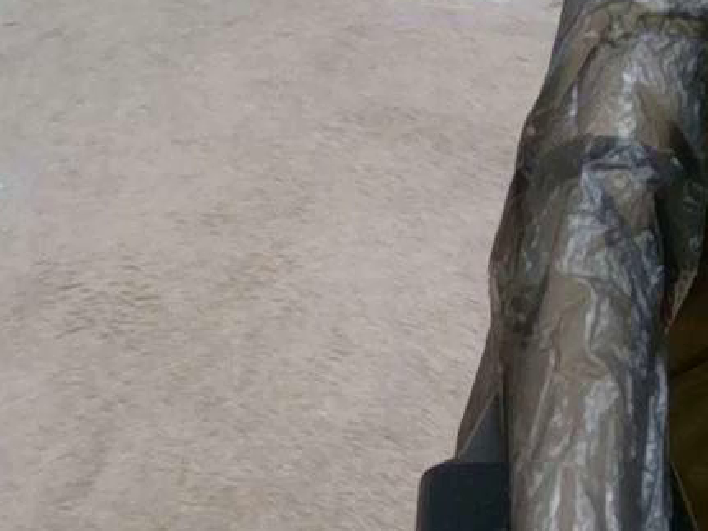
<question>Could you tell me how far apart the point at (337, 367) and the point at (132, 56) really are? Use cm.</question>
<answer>Between the point at (337, 367) and the point at (132, 56), the distance is 47cm.</answer>
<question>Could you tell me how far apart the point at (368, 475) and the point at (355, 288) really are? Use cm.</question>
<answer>Between the point at (368, 475) and the point at (355, 288), the distance is 17cm.</answer>
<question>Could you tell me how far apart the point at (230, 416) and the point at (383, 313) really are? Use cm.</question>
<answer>Between the point at (230, 416) and the point at (383, 313), the distance is 15cm.</answer>
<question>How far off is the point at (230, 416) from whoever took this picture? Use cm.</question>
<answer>The distance between the lens and the point at (230, 416) is 61cm.</answer>
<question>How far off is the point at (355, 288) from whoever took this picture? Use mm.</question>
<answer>In camera coordinates, the point at (355, 288) has a depth of 703mm.</answer>
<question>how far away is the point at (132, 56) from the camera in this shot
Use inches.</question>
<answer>The point at (132, 56) sits 38in from the camera.</answer>
